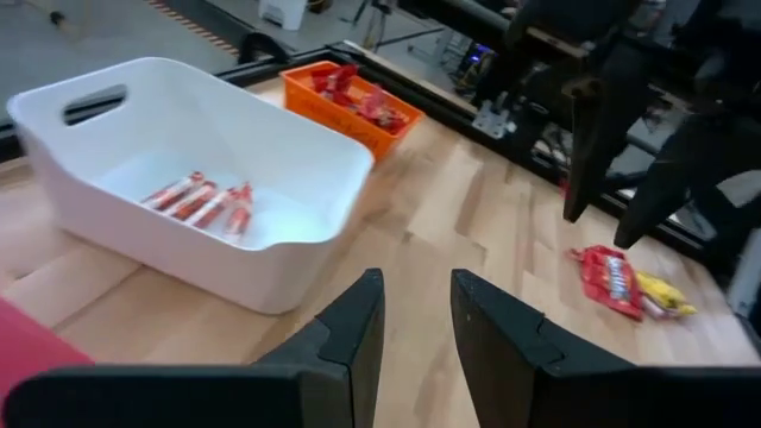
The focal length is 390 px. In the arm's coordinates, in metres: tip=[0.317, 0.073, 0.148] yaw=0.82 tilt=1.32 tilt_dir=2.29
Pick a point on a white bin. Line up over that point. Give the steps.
White bin: at (180, 178)
Where the gripper would land: below the image
Gap right in the image ~ -0.138 m
Gap up in the image ~ 0.198 m
Image right, in the arm's axes = (cos(yaw), sin(yaw)) = (cos(0.82), sin(0.82)) = (0.682, 0.731)
Image up, in the arm's axes = (-sin(yaw), cos(yaw)) = (-0.731, 0.682)
Move = gap right * image right + gap up * image up = -0.138 * (0.682, 0.731) + 0.198 * (-0.731, 0.682) = (-0.239, 0.034) m
Goal = tip + move = (0.317, 0.073) + (-0.239, 0.034) = (0.078, 0.107) m
Length of the move = sqrt((-0.239)**2 + 0.034**2) = 0.241 m
Already lined up (within 0.02 m)? 0.241 >= 0.02, so no
